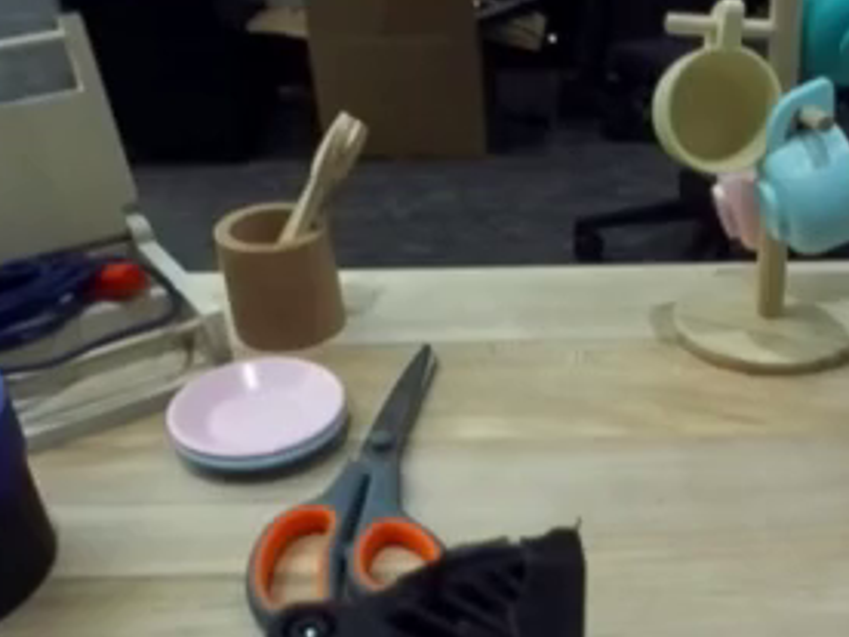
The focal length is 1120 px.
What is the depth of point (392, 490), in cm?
47.4
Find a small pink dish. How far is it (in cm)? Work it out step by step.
Location: (263, 404)
Endpoints: (170, 407), (342, 407)
Span in the image = 342 - 170 = 172 px
Physical span: about 7.9 cm
Distance = focal length * physical span / span in the image = 1120 * 7.9 / 172 = 51.4 cm
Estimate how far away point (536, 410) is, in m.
0.541
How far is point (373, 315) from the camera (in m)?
0.623
